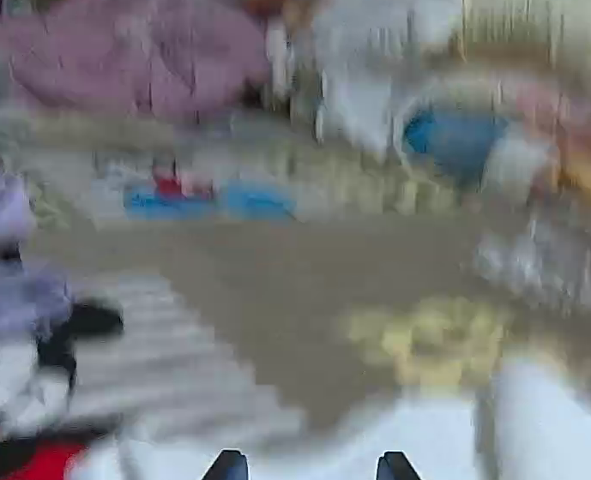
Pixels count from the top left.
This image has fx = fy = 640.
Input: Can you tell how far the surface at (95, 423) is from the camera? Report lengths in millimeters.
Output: 214 mm
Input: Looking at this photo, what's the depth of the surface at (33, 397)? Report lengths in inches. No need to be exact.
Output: 9 in
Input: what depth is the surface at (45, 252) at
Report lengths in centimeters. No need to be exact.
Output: 34 cm
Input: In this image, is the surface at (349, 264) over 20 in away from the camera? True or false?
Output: false
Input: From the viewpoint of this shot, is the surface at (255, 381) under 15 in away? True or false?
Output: true
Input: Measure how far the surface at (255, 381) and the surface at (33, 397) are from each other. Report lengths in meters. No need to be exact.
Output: 0.09 m
